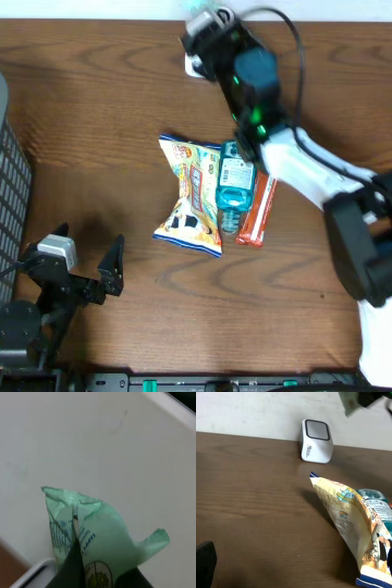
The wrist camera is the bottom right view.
| the small white box-shaped scanner at pixel <316, 440> horizontal side vs hand | Right |
| the small white box-shaped scanner at pixel <316, 440> forward separation from the fingertips along the gripper's pointing direction | 0.43 meters |
